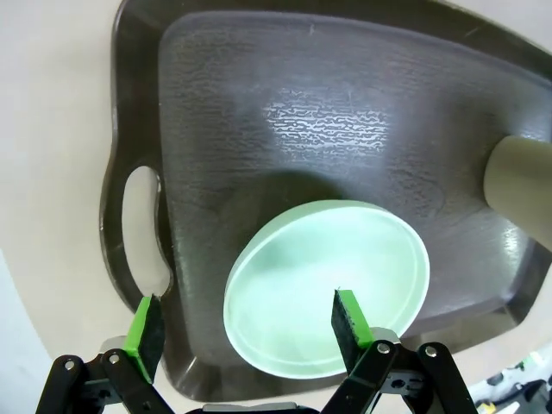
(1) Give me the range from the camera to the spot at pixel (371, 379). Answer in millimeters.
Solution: The depth is 83 mm.
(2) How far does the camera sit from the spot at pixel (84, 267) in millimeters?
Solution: 190 mm, roughly.
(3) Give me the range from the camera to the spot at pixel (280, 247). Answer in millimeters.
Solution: Roughly 173 mm from the viewpoint.
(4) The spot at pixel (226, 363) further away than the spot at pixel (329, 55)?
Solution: Yes.
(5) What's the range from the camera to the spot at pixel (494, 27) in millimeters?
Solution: Looks like 143 mm.
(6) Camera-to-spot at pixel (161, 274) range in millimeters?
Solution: It's 194 mm away.
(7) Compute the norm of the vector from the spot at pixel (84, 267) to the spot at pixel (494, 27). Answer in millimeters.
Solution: roughly 326 mm
